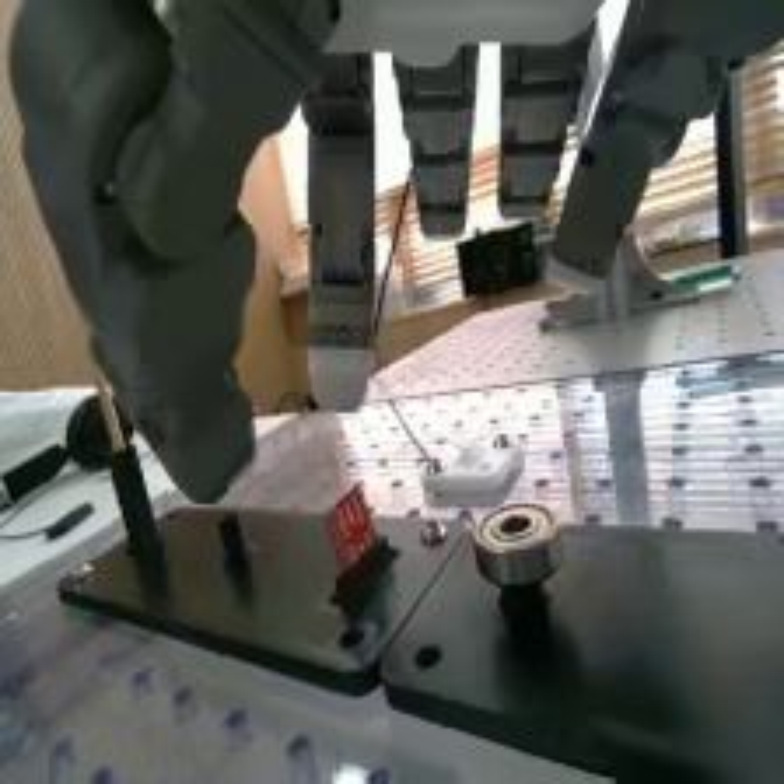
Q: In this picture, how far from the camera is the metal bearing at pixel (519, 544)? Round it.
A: 5 inches
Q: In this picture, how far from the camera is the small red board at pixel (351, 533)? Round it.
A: 6 inches
